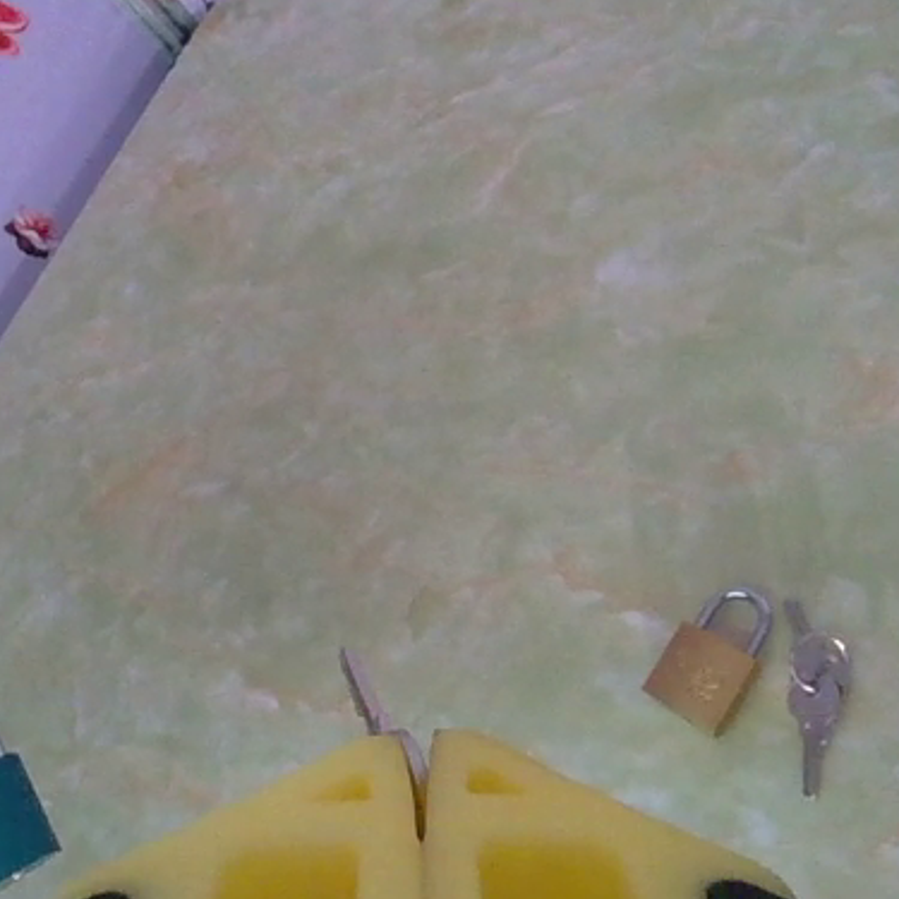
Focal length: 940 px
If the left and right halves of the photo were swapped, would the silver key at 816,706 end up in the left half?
yes
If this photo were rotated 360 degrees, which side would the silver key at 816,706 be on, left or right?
right
